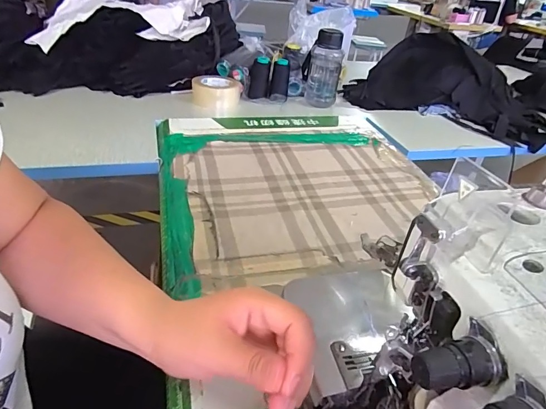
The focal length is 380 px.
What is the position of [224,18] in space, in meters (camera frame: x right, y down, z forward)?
(-0.140, -0.540, 1.092)

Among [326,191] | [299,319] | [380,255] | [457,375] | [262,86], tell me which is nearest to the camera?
[457,375]

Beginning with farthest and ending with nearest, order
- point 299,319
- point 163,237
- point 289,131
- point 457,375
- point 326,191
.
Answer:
point 289,131
point 326,191
point 163,237
point 299,319
point 457,375

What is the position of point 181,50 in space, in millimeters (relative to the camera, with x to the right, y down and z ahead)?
(-247, -416, 1014)

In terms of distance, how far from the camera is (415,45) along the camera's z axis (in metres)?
1.27

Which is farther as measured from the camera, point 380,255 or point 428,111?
point 428,111

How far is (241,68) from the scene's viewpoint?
3.317 ft

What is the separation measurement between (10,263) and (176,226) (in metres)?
0.26

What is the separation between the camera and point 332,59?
40.02 inches

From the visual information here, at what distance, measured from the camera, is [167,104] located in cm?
103.3

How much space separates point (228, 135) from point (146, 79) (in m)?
0.34

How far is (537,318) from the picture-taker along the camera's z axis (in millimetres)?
172

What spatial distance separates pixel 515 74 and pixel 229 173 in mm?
1693

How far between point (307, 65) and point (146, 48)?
1.467 ft

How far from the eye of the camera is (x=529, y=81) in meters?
1.45

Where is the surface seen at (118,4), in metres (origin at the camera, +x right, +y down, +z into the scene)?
(-0.422, -0.550, 1.032)

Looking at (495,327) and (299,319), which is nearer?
(495,327)

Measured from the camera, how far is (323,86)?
110.0cm

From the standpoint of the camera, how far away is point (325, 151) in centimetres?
81.2

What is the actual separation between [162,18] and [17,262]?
2.977 ft

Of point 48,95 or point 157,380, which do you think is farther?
point 48,95

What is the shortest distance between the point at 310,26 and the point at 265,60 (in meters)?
0.30

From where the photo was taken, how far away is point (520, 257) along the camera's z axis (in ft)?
0.62
